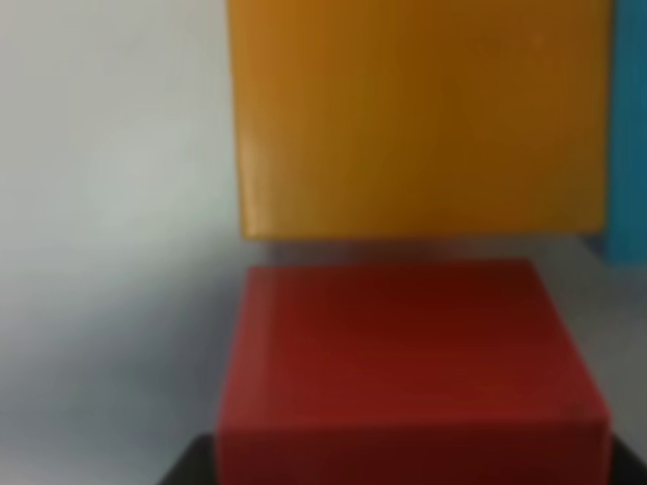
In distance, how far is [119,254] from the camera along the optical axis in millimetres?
139

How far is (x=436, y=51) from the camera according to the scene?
9.9 centimetres

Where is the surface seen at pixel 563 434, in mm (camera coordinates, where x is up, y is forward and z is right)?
(-21, 97, 26)

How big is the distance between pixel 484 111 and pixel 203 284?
0.057 meters

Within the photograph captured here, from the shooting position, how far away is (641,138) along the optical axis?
0.329ft

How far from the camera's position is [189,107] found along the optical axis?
0.135 metres

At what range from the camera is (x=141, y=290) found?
0.458 feet

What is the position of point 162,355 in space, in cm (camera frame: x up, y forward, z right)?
(-1.7, 14.1, -2.5)

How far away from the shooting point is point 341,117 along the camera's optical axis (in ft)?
0.330

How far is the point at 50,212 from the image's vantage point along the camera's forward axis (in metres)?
0.139

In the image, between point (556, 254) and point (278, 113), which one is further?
point (556, 254)

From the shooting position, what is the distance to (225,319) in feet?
0.455

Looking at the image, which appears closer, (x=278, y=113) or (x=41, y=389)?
(x=278, y=113)

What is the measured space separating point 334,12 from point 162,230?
0.052 meters

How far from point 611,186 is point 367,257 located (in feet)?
0.145

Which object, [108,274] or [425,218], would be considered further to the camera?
[108,274]

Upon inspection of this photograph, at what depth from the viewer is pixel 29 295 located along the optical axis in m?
0.141

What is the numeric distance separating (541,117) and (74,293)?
7.7cm

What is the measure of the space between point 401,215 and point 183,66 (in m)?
0.049

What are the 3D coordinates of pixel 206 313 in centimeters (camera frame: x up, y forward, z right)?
(-1.1, 13.9, -1.8)
